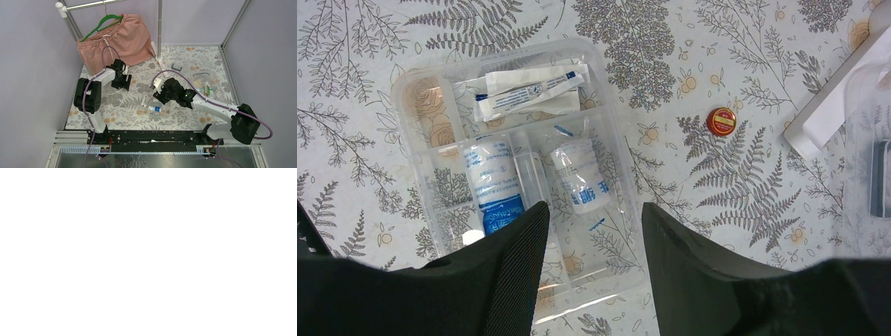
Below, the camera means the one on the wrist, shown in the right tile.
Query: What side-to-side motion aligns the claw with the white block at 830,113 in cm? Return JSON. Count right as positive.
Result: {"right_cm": 21.7}
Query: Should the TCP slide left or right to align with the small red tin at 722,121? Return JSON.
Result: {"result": "right"}
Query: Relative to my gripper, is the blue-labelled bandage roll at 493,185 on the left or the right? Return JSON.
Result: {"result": "left"}
